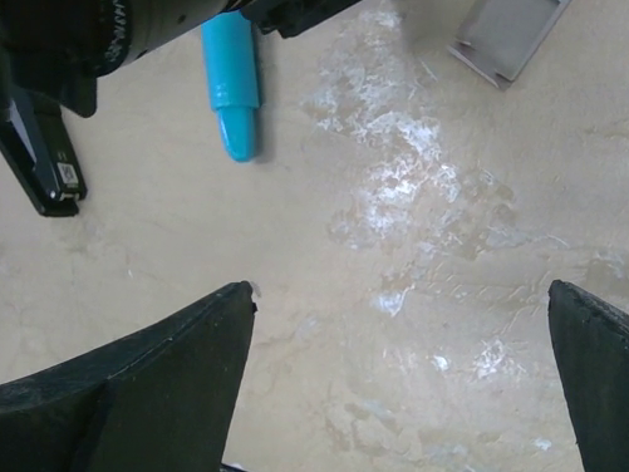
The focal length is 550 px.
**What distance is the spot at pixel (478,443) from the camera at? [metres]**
0.301 m

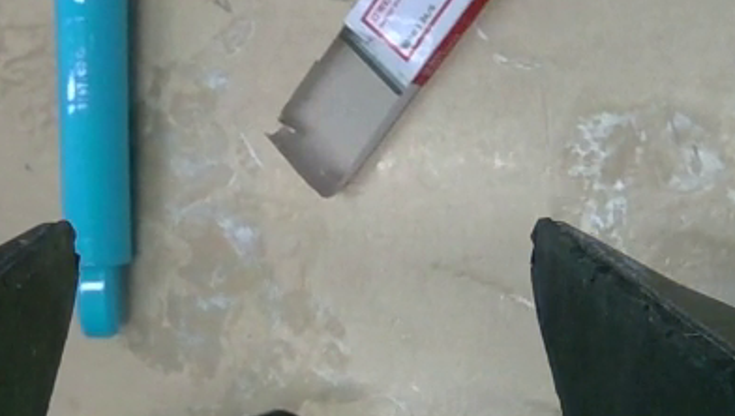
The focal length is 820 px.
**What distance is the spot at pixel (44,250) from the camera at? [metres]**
0.127 m

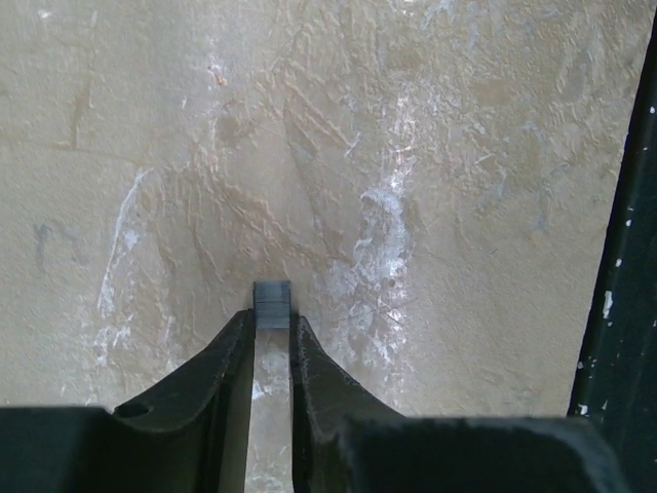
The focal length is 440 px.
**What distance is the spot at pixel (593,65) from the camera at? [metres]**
0.145 m

